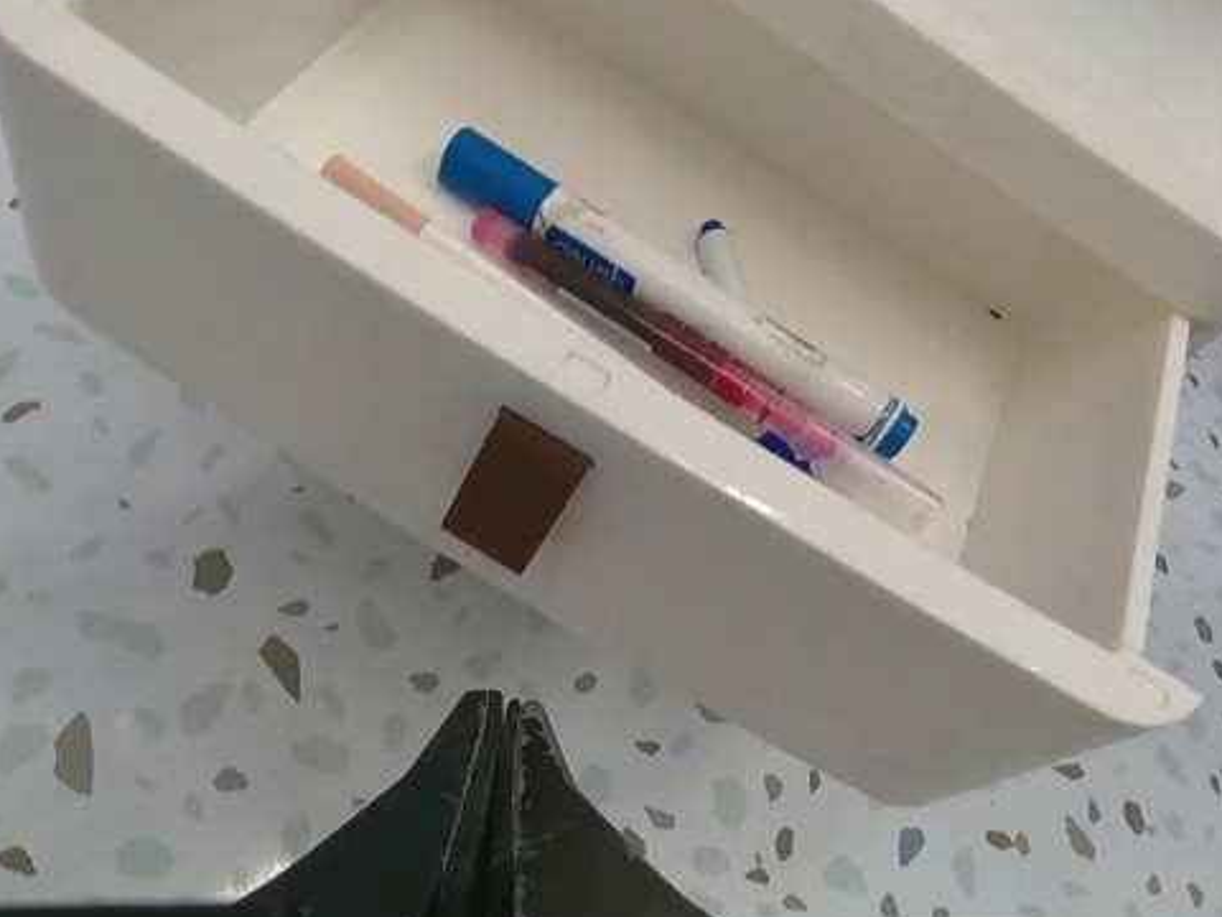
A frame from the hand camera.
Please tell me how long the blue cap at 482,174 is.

2.9 centimetres

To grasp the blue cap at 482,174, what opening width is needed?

1.6 centimetres

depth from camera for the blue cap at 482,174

26.3 centimetres

